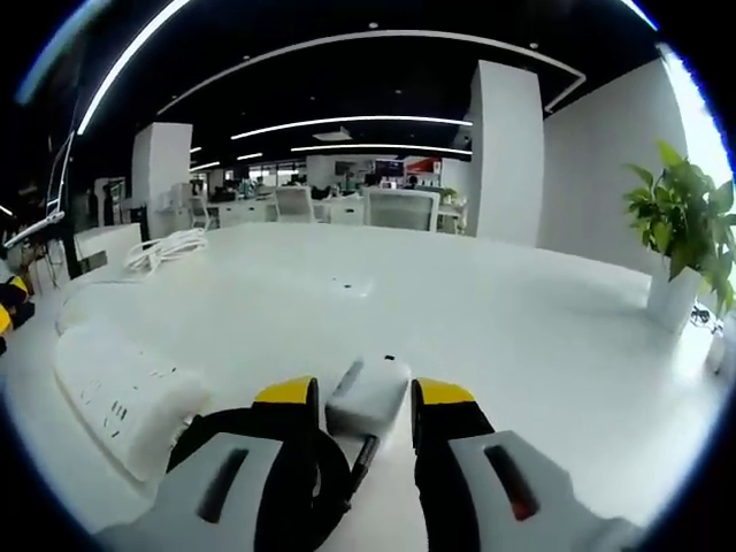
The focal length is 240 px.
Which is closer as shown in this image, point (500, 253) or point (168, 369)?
point (168, 369)

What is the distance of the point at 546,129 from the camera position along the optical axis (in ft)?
7.321

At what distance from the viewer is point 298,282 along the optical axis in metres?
0.358

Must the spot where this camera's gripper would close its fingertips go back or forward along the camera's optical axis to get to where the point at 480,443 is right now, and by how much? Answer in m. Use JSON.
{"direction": "back", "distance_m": 0.075}

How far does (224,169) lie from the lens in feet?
14.763

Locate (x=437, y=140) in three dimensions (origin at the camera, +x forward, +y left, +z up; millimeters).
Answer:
(4384, -1501, 2822)

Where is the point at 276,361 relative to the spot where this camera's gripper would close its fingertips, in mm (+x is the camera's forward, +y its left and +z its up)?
(59, 87, -18)

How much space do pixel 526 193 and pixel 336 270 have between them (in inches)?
101.92

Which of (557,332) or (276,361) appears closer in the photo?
(276,361)

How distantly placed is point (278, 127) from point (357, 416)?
532.7 centimetres

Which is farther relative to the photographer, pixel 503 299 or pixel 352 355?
pixel 503 299

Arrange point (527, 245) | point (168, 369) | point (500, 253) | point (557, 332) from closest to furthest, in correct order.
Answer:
1. point (168, 369)
2. point (557, 332)
3. point (500, 253)
4. point (527, 245)

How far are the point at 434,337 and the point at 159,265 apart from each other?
1.806 feet

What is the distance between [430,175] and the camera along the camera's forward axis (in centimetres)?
472.8

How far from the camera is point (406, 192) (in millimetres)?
1362

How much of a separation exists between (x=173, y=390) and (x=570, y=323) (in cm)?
43.4

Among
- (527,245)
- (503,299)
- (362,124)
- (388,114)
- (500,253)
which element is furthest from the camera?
(362,124)

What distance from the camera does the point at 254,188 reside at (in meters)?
3.956

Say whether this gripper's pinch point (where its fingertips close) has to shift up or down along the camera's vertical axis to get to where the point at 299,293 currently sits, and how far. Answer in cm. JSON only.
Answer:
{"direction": "up", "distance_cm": 3.0}

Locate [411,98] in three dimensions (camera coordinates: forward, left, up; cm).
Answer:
(311.5, -72.8, 286.0)

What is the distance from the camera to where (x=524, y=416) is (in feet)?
0.419

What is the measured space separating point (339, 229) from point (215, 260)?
474 mm

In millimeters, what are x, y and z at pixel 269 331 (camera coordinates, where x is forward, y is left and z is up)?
(228, 97, -57)

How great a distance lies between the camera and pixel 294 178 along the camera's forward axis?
4.841 m

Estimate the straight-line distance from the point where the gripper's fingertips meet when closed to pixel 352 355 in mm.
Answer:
80

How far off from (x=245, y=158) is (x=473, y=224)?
484.2 centimetres

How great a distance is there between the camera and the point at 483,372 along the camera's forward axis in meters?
0.182
